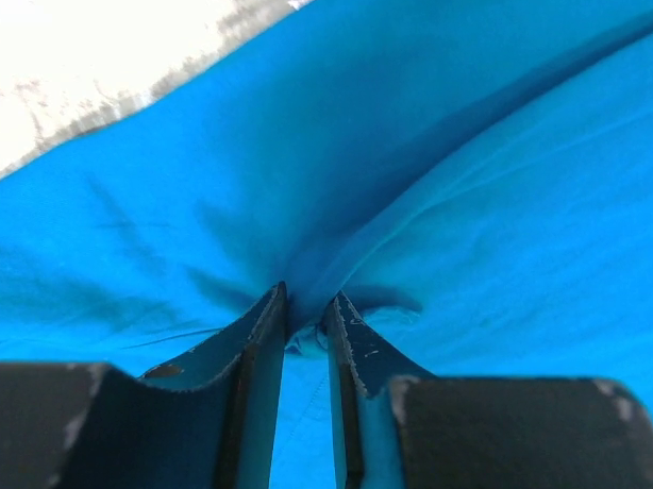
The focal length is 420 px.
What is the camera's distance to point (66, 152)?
0.441 ft

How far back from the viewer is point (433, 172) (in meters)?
0.149

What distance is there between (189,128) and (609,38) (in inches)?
5.54

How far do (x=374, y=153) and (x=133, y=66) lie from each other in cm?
8.1

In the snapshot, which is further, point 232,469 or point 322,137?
point 322,137

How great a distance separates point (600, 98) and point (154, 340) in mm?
196

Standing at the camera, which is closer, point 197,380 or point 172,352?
point 197,380

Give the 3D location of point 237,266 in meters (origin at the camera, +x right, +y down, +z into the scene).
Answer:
(-0.035, 0.009, 0.165)

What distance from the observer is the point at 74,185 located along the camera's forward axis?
142mm

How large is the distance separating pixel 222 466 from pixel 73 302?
0.129 metres

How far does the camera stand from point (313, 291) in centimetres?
16.1

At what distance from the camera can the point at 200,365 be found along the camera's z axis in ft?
0.257

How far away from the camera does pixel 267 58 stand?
12.8cm

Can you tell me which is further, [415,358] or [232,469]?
[415,358]

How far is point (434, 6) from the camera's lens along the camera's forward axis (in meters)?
0.126

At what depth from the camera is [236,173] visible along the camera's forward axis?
148mm

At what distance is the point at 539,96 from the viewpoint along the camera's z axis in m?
0.141

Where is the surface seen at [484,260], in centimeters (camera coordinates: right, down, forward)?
(6.5, 0.7, 17.2)

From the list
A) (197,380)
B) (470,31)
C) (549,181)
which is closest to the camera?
(197,380)

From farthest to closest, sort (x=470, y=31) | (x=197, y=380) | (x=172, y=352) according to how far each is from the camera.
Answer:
(x=172, y=352) → (x=470, y=31) → (x=197, y=380)

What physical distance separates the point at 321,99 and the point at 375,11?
0.031 m

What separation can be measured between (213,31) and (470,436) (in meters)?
0.122

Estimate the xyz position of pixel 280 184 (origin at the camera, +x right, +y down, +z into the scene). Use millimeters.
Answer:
(-17, -22, 152)
